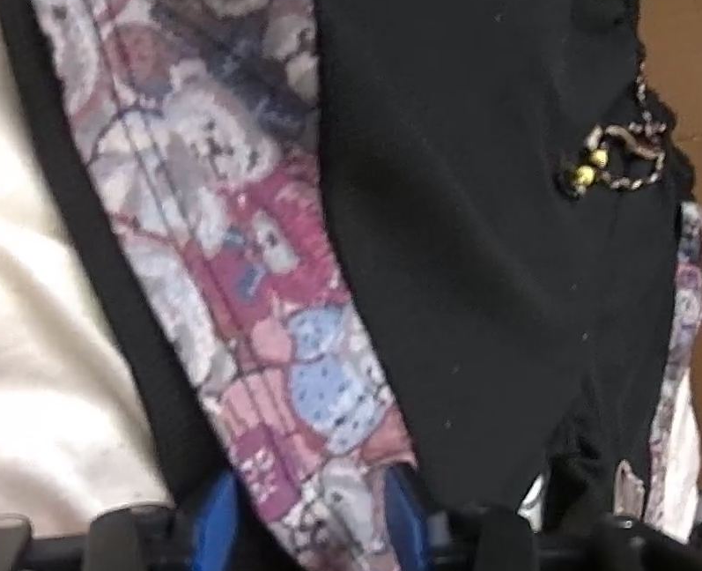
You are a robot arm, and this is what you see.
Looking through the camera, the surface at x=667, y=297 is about 55.7 cm away.
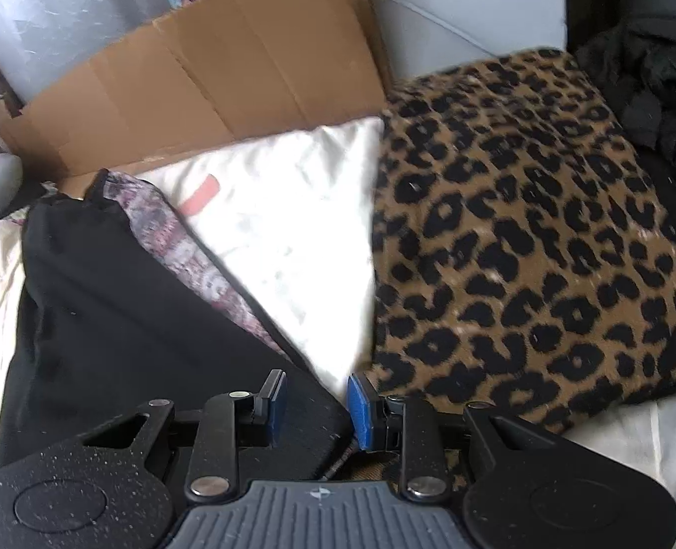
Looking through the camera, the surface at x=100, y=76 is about 43.6 cm away.
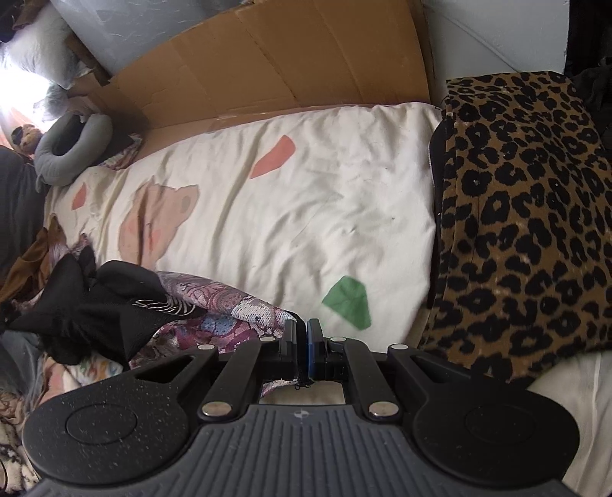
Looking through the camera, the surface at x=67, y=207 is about 55.7 cm away.
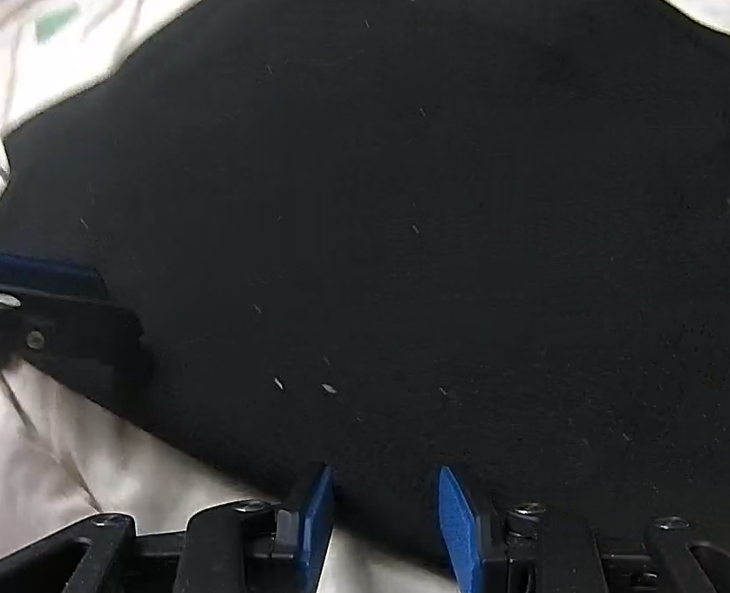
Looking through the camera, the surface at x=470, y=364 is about 18.0 cm away.
